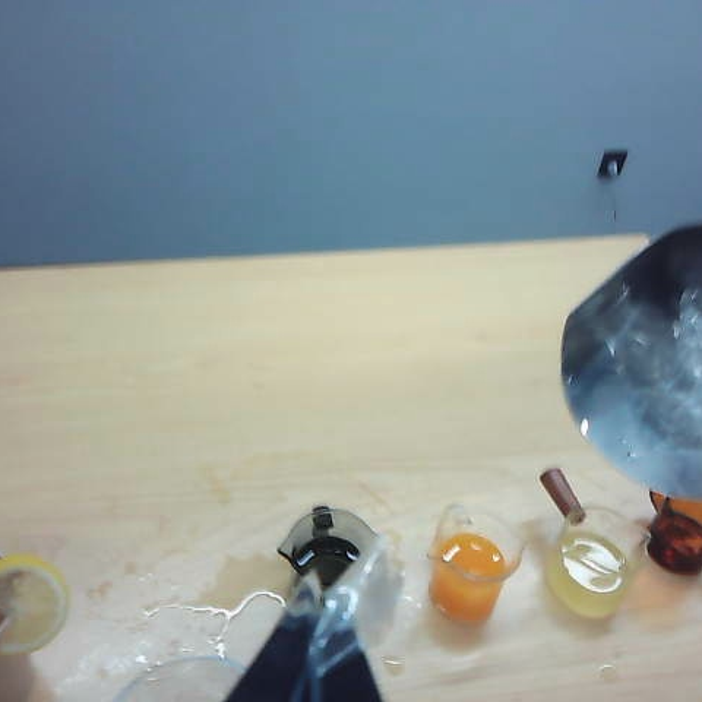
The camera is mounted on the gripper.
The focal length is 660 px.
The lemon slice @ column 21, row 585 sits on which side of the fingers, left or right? left
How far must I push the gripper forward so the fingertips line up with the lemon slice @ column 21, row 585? 7.2 inches
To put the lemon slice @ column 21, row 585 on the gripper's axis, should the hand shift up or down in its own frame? down
